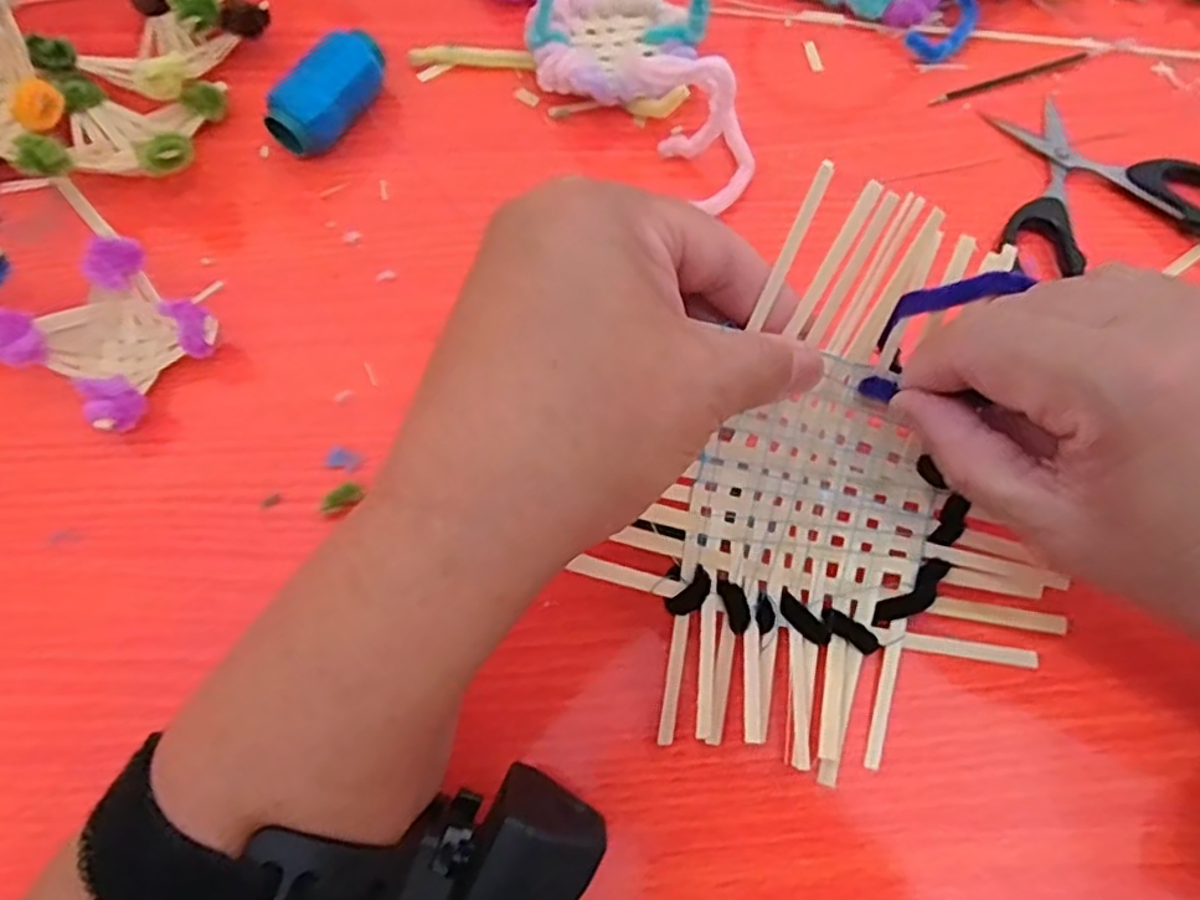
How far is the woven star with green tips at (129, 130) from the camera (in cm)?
30.3
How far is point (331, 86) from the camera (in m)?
0.302
